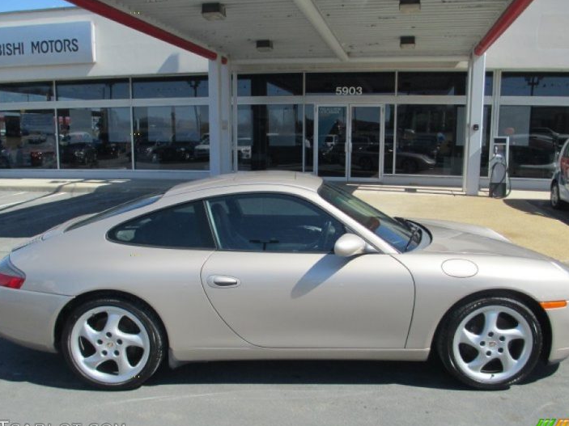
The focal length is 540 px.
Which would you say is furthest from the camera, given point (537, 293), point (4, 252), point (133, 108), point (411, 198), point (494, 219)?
point (133, 108)

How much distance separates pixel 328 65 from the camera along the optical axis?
14.9 meters

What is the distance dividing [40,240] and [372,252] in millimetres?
2459

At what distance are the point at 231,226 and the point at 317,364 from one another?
126 cm

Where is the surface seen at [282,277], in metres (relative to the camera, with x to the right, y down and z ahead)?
(-0.01, 0.43, 3.54)

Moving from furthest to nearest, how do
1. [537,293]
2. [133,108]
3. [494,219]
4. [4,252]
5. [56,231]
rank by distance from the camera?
[133,108], [494,219], [4,252], [56,231], [537,293]

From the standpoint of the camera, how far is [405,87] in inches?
603

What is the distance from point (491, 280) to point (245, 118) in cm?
1364

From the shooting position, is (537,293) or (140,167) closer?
(537,293)

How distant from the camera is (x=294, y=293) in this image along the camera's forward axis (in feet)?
11.6

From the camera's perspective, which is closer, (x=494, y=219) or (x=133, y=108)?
(x=494, y=219)

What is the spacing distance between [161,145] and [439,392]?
598 inches

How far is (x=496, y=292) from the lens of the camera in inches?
138

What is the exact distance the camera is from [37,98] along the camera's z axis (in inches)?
721

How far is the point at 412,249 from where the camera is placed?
3.79 m

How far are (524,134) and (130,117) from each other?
39.5ft

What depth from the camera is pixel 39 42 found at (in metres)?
17.0

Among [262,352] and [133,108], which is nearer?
[262,352]

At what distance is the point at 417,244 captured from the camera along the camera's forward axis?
12.9ft

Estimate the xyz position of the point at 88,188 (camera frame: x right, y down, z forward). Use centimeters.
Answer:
(-551, -68, 1522)

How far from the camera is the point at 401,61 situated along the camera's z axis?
14.1m

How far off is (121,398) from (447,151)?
13.5 m

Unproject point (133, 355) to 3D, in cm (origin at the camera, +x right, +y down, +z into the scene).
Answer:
(-105, 98, 373)
